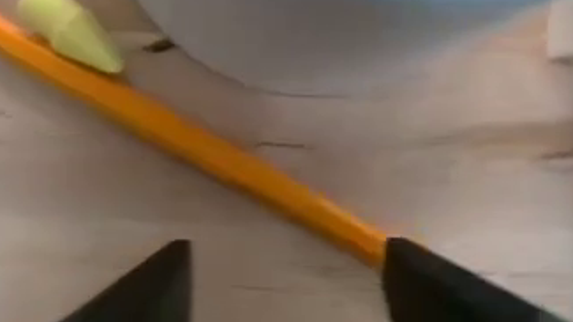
vertical gripper jog to the orange pencil in wrist frame: Up by 3.0 cm.
pre-approach fingertip alignment for the small yellow eraser cap: Left by 4.8 cm, up by 4.0 cm.
fingertips to the orange pencil along approach axis: 2.7 cm.
the orange pencil sideways correction: Left by 4.8 cm.
